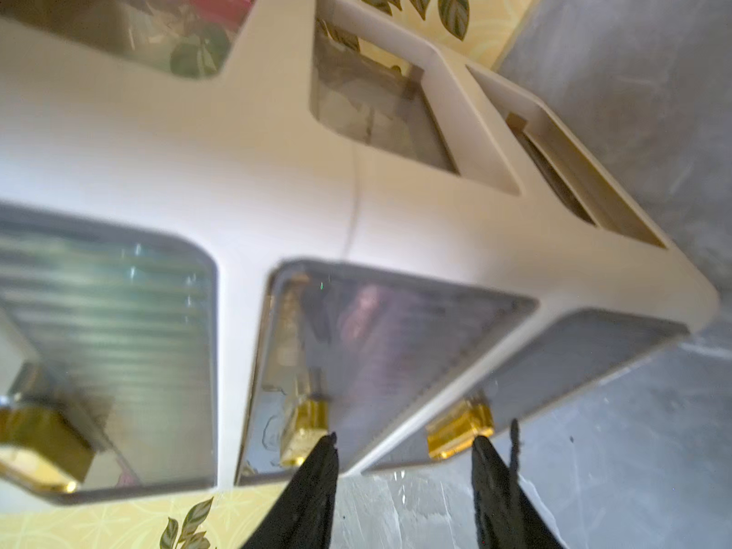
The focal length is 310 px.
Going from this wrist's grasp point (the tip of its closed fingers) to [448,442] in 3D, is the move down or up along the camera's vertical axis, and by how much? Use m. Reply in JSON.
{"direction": "down", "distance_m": 0.025}

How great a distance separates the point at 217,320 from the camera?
2.72 inches

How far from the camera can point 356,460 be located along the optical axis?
0.579 feet

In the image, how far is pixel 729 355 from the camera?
100 millimetres

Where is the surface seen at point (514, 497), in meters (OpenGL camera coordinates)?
(0.033, -0.046, -0.065)

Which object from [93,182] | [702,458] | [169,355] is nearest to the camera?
[93,182]

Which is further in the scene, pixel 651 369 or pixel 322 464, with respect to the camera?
pixel 651 369

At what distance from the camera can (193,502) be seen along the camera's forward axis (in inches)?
22.84

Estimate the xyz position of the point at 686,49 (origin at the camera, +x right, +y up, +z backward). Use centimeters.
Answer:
(14.4, 9.4, -12.5)

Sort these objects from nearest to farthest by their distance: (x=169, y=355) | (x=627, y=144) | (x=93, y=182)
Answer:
(x=93, y=182)
(x=169, y=355)
(x=627, y=144)

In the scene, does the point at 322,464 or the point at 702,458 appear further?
the point at 702,458

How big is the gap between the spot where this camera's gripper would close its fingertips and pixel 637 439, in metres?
0.114

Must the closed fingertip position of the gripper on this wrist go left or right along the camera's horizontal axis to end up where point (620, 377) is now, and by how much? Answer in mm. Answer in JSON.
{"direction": "right", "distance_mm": 109}

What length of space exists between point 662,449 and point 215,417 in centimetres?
17.4

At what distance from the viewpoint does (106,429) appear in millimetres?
112

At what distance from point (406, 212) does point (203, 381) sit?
0.075 meters

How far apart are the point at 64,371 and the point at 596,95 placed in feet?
0.818

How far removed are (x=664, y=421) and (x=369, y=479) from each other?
0.338 meters

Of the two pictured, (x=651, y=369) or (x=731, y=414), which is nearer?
(x=731, y=414)

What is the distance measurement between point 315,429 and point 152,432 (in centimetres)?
5.9

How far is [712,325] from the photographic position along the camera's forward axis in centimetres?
10.5

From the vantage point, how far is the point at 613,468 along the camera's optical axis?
13.1cm

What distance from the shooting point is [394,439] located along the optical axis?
0.149 metres

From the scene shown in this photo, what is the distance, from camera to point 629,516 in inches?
4.82

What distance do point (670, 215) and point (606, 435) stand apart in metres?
0.098

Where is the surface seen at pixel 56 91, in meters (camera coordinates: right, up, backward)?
(-0.043, 0.024, -0.047)

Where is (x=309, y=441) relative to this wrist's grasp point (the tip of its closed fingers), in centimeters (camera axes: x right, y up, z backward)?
(-3.0, -0.6, -2.0)
